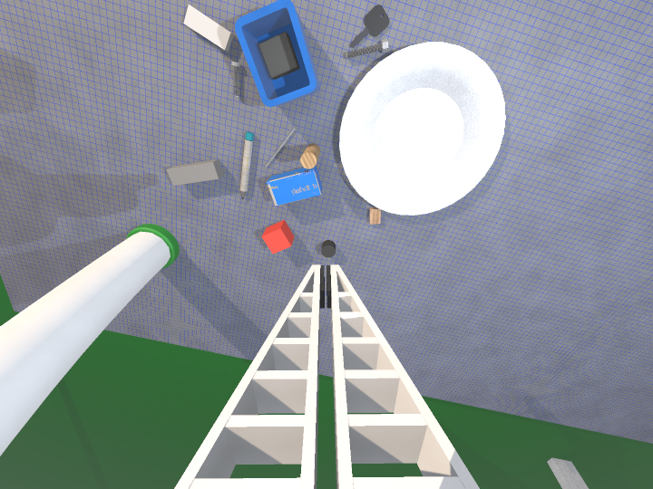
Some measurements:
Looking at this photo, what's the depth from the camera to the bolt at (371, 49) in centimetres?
approx. 36.9 centimetres

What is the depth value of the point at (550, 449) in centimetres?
approx. 188.7 centimetres

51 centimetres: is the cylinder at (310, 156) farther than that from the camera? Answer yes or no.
no

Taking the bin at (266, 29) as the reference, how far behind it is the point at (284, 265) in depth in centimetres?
approx. 19.4 centimetres

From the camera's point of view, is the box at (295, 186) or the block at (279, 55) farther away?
the box

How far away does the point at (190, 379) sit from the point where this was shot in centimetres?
approx. 168.5 centimetres

